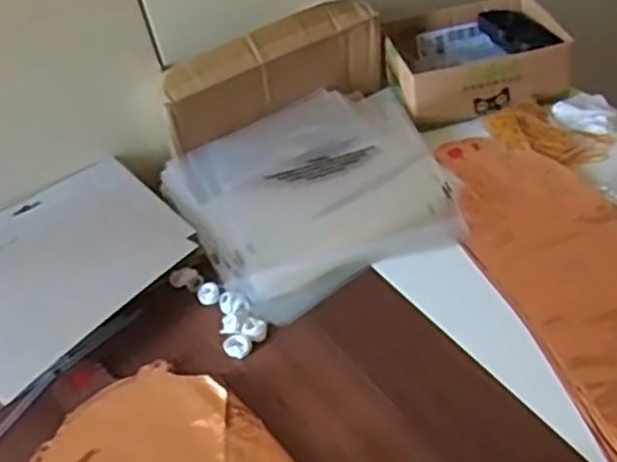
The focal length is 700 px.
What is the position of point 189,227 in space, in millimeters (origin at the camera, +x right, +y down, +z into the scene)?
(-108, -3, 659)

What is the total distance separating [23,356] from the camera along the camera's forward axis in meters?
0.582

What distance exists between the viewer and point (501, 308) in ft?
1.870

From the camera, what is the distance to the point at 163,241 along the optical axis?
0.666 m

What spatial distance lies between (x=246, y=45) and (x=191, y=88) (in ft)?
0.238

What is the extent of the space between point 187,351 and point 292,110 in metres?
0.300

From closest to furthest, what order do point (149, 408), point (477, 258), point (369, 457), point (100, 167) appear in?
point (369, 457) → point (149, 408) → point (477, 258) → point (100, 167)

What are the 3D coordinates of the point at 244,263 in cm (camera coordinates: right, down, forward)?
(-5.5, 2.8, 62.5)

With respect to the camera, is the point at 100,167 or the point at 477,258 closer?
the point at 477,258

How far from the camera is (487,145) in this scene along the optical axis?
711mm

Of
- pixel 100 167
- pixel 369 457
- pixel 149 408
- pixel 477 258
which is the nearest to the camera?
pixel 369 457

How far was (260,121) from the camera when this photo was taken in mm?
761

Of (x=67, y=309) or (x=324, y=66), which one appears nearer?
(x=67, y=309)

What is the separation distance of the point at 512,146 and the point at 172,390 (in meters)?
0.402

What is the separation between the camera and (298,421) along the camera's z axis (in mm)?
523

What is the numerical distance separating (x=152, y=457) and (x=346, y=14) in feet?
1.548

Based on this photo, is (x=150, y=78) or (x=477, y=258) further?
(x=150, y=78)

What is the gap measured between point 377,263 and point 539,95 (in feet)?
0.940

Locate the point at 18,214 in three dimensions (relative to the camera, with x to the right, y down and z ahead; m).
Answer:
(-0.276, -0.016, 0.706)

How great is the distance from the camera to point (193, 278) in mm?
646

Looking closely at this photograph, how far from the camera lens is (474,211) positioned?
0.648 meters

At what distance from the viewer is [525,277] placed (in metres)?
0.600

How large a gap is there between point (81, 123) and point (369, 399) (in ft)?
1.379
